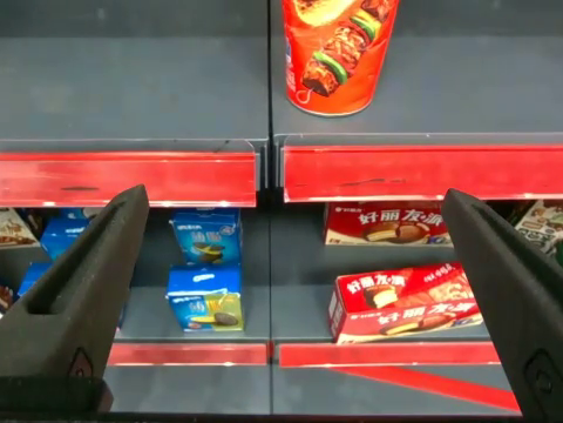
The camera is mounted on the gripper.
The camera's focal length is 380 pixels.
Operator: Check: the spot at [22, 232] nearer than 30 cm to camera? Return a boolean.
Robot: false
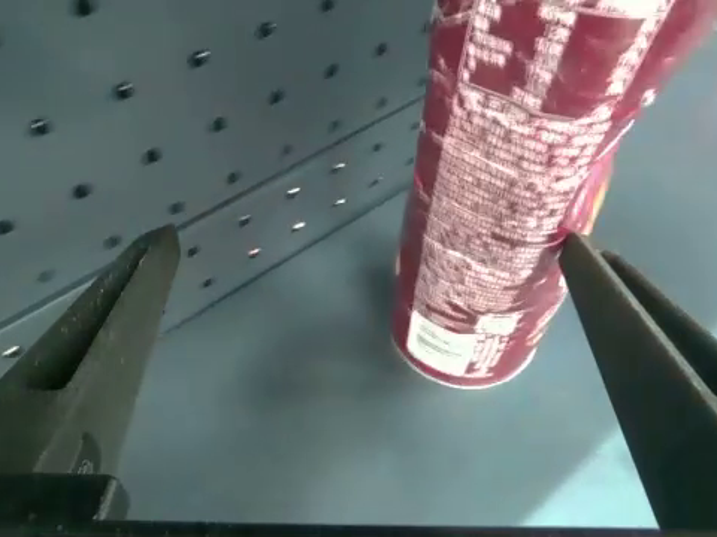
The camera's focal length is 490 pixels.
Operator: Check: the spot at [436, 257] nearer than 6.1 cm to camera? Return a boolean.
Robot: false
